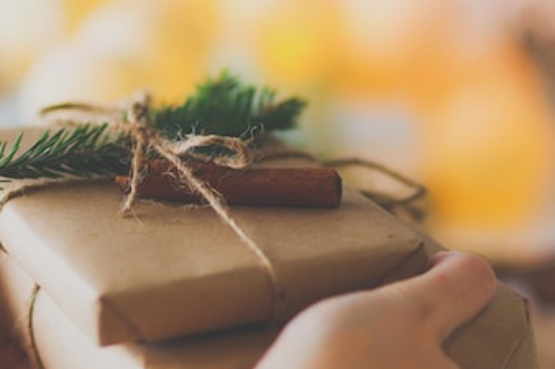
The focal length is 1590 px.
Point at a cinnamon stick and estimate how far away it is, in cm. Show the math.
Pixel: (243, 184)
Edge pixels: (115, 181), (342, 189)
Span in pixels = √((342 - 115)² + (189 - 181)²) = 227 px
True span ≈ 7.7 cm
Distance from the camera = focal length × true span / span in pixels = 1590 × 7.7 / 227 = 53.9 cm
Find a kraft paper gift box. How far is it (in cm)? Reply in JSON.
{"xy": [197, 359], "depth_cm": 49.6}
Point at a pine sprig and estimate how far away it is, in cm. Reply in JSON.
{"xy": [115, 148], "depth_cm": 56.5}
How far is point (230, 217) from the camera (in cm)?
52.9
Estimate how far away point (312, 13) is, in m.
1.048
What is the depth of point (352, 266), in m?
0.513
